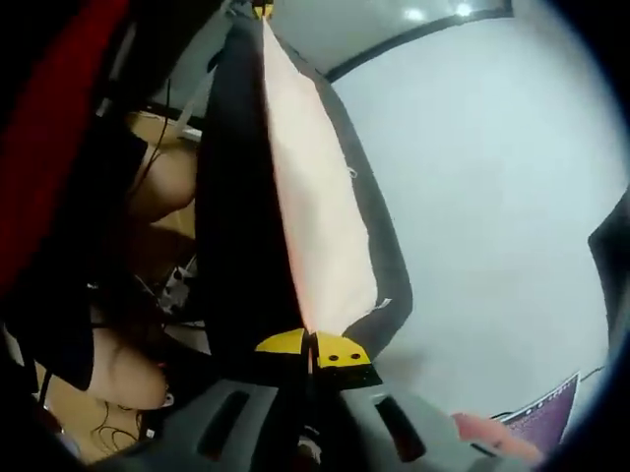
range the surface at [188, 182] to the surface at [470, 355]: 1.06 metres
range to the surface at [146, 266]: 0.64 metres
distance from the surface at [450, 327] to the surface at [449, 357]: 0.13 metres
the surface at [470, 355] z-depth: 0.52 metres
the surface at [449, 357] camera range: 0.57 metres
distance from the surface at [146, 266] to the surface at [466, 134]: 1.39 metres
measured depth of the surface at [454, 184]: 0.62 metres
